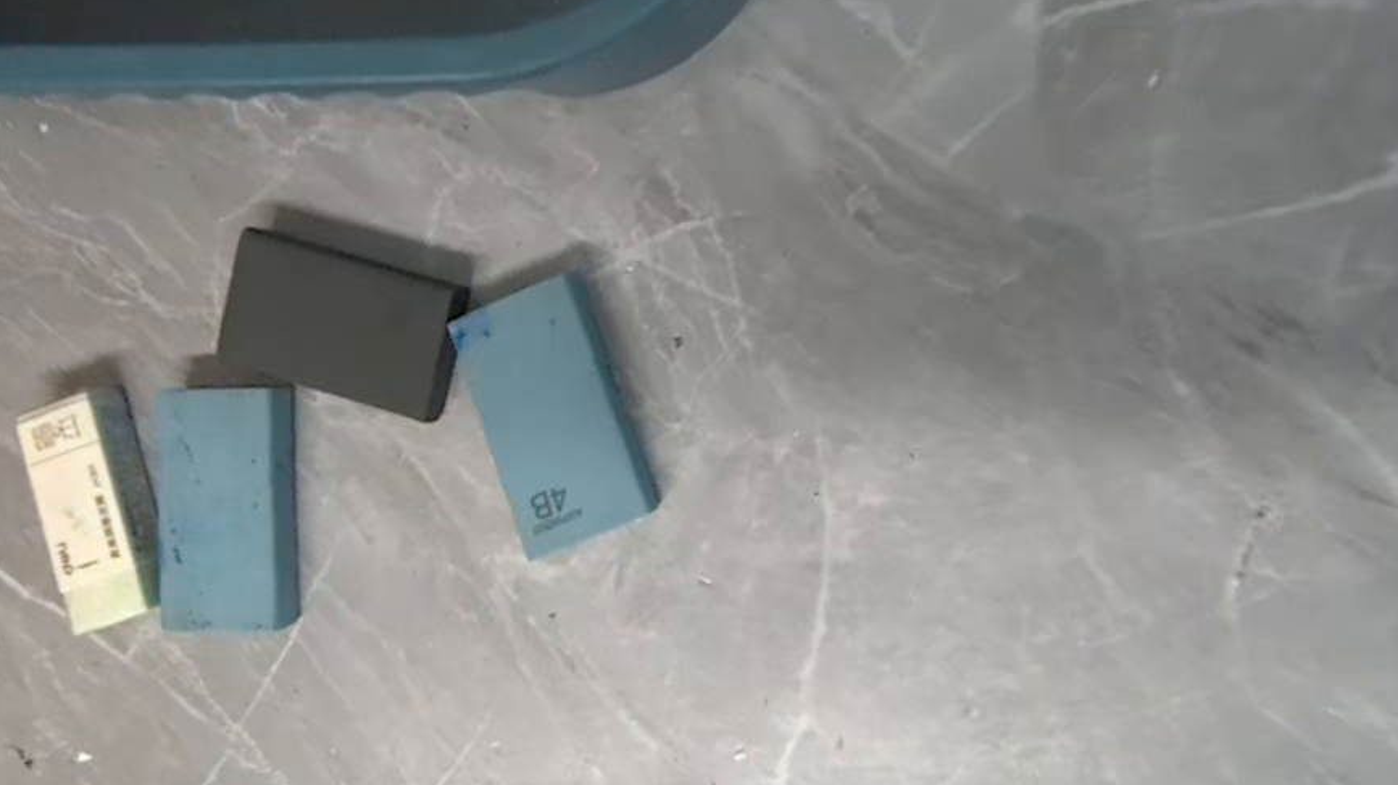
**Question:** Tell me the width of the plain blue eraser at x=226, y=511 in the real world. Roughly is fine.
**Answer:** 3 cm

**Question:** If I drew a straight line from the black eraser at x=334, y=326 to the cream wrapped eraser at x=84, y=511, how long would it be? Roughly is fine.
**Answer:** 6 cm

